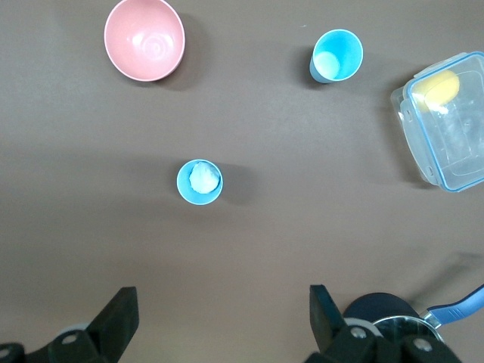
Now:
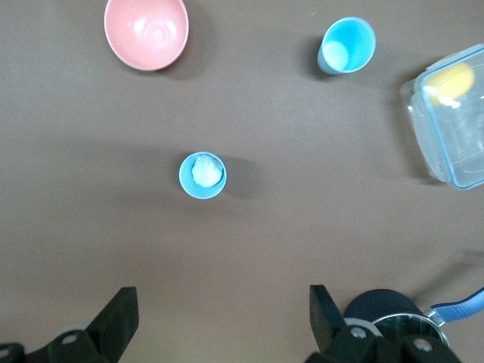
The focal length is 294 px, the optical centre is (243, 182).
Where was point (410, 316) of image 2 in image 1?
[406, 318]
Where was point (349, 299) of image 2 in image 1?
[346, 303]
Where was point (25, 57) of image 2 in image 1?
[28, 71]
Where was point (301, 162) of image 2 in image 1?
[296, 168]
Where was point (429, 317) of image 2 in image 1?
[425, 319]
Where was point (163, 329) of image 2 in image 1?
[163, 336]
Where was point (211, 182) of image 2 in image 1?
[208, 189]
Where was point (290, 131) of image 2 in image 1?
[284, 138]
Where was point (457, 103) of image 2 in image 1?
[444, 109]
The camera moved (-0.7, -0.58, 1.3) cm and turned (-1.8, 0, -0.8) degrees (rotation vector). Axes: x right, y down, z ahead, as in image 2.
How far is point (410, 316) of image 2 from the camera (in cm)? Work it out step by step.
In image 1: (406, 318)
Lens distortion: small
With the camera's turn undone = (406, 318) rotated by (1.8, 0, 0.8) degrees = (402, 309)
Shift in x = 402 − 410 = -8 px, too small to triangulate
Estimated depth ≈ 51.0 cm
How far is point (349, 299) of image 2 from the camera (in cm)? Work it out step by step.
In image 1: (346, 303)
Lens distortion: small
With the camera's turn undone = (346, 303) rotated by (1.8, 0, 0.8) degrees = (343, 294)
Shift in x = 343 − 349 = -6 px, too small to triangulate
Estimated depth ≈ 59.7 cm
